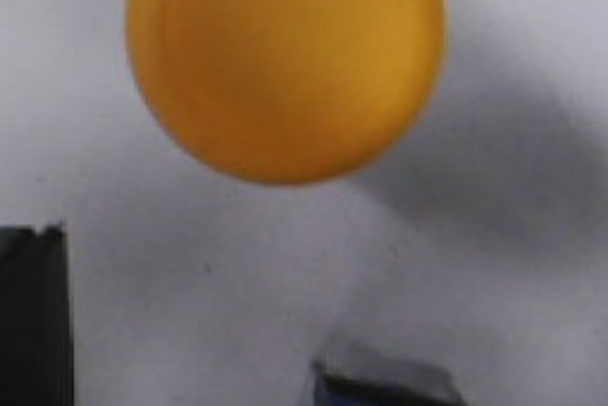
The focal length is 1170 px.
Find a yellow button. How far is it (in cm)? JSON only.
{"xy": [287, 27], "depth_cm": 13.7}
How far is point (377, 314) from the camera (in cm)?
21.6
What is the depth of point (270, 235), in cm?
21.4
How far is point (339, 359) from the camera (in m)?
0.216
